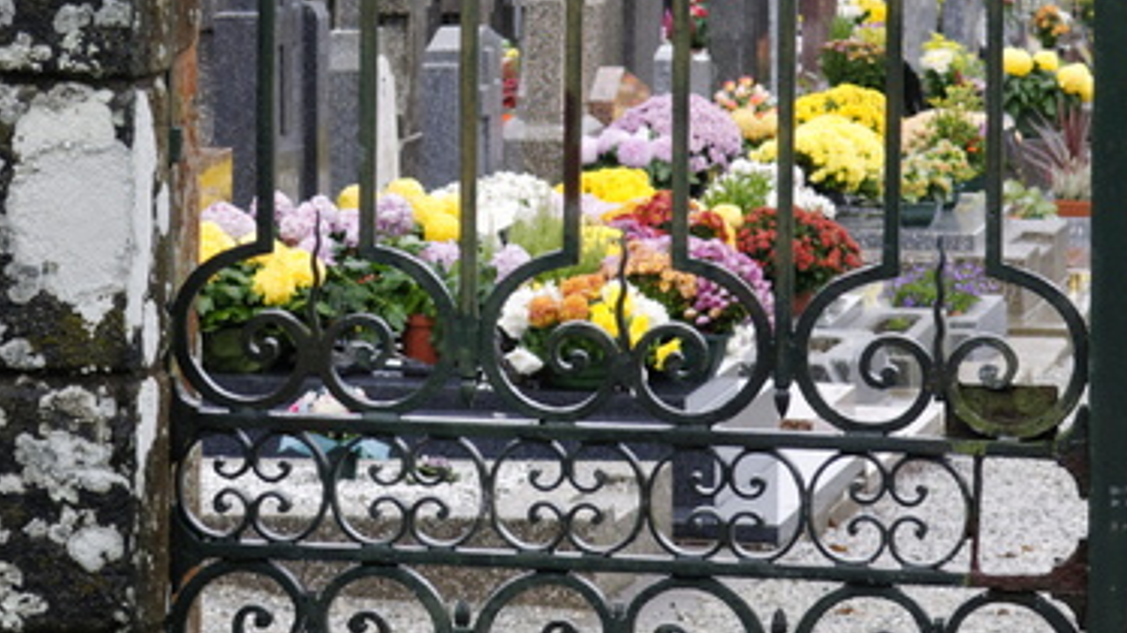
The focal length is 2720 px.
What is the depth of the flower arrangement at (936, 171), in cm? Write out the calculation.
Opposite edges: (900, 171), (973, 171)
Real size ≈ 28.7 cm
Size in the image = 973 - 900 = 73 px
Distance = focal length × real size / size in the image = 2720 × 28.7 / 73 = 1069.4 cm
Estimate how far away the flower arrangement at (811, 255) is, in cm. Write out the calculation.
Opposite edges: (748, 213), (857, 268)
Real size ≈ 35.1 cm
Size in the image = √((857 - 748)² + (268 - 213)²) = 122 px
Distance = focal length × real size / size in the image = 2720 × 35.1 / 122 = 782.6 cm
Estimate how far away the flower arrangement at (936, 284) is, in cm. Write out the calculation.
Opposite edges: (894, 287), (995, 286)
Real size ≈ 32.9 cm
Size in the image = √((995 - 894)² + (287 - 286)²) = 101 px
Distance = focal length × real size / size in the image = 2720 × 32.9 / 101 = 886.0 cm
